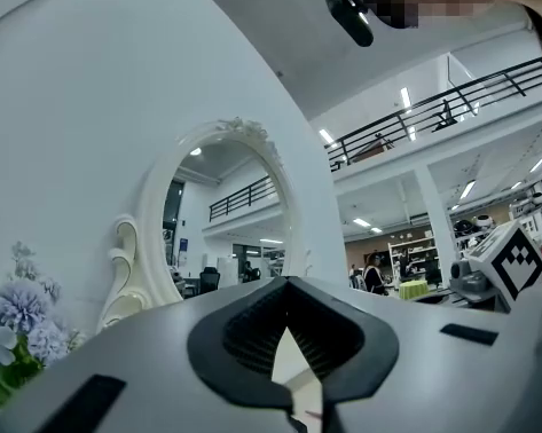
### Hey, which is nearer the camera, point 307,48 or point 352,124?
Point 307,48 is nearer.

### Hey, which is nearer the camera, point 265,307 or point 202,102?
Point 265,307 is nearer.

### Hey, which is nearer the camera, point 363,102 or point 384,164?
Point 384,164 is nearer.

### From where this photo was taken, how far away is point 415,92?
Roughly 10.0ft.

